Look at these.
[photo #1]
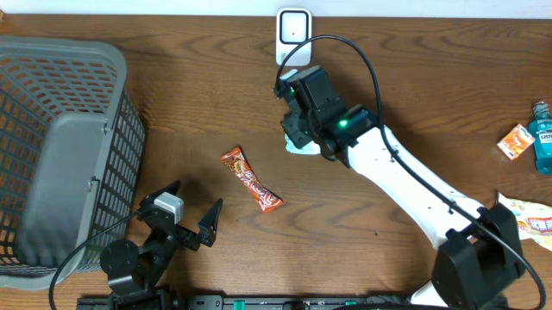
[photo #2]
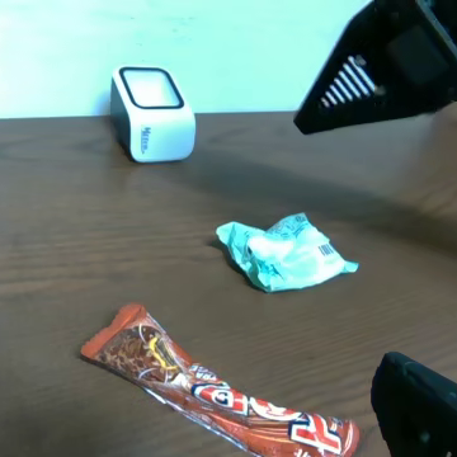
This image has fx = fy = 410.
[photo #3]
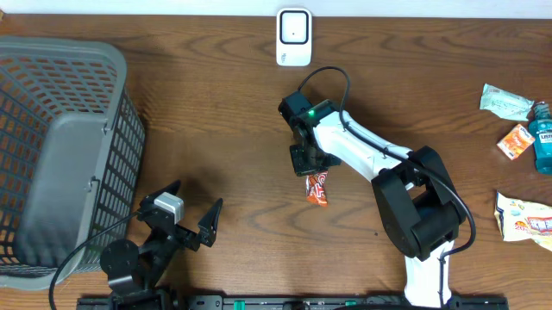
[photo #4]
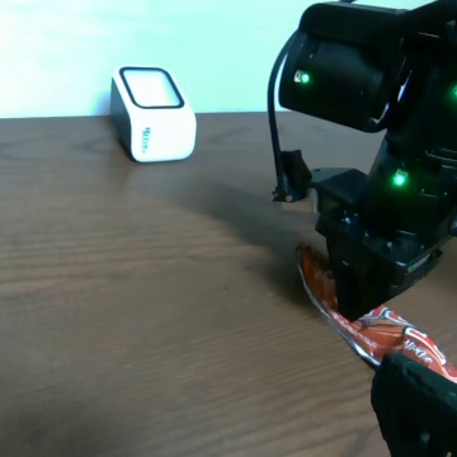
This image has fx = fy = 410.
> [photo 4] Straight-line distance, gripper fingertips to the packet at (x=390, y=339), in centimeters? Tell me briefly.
Something like 28.9cm.
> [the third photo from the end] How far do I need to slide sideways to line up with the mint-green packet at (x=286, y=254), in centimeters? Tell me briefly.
10.2cm right, roughly.
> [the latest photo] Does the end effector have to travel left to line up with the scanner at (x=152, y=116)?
Yep.
